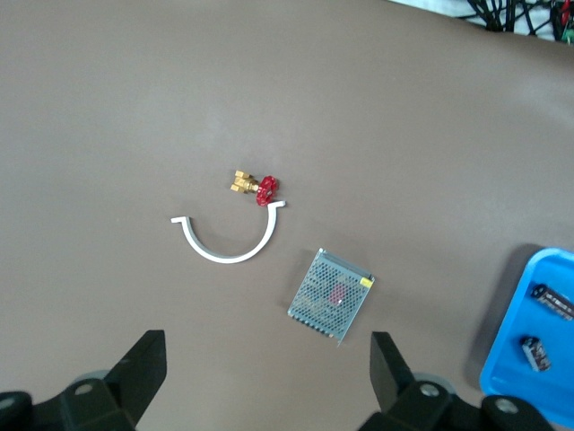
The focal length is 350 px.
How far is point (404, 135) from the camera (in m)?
0.569
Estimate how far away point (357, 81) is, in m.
0.570
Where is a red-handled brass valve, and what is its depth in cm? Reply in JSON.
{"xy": [244, 184], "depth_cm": 58.0}
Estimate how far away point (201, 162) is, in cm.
60.9
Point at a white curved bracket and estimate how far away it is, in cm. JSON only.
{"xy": [210, 255], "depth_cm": 61.3}
